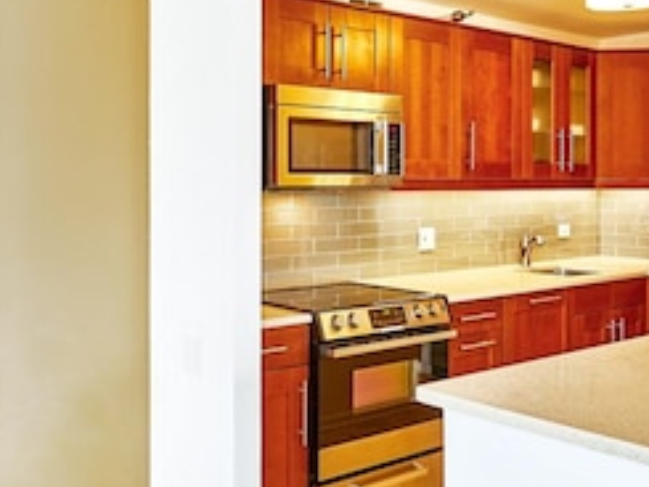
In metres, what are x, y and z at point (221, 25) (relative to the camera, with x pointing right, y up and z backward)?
(-0.30, 0.63, -2.46)

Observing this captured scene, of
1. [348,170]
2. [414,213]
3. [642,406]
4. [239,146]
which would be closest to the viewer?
[642,406]

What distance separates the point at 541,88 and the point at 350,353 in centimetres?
240

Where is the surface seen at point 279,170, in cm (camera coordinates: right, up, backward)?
(-20, 31, -369)

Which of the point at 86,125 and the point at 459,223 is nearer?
the point at 86,125

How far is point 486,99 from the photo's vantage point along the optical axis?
473 centimetres

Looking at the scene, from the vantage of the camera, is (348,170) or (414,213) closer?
(348,170)

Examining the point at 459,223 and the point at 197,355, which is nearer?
the point at 197,355

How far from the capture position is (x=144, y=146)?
2.74 m

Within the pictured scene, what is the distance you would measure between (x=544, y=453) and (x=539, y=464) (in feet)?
0.09

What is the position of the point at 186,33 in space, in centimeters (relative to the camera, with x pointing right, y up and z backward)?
(-42, 64, -260)

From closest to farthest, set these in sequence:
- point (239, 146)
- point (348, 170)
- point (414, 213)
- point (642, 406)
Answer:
point (642, 406)
point (239, 146)
point (348, 170)
point (414, 213)

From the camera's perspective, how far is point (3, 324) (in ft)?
8.09

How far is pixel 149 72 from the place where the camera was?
2734mm

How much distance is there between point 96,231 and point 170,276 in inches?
10.5

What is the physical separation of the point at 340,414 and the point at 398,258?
1349mm

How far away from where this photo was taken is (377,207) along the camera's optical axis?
453 centimetres

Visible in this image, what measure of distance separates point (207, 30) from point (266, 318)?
123cm

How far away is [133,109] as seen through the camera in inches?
107

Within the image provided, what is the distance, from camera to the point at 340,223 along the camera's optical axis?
438 centimetres

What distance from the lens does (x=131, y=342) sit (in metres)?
2.76

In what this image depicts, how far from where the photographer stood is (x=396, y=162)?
408 centimetres

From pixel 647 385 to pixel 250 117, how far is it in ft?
4.05
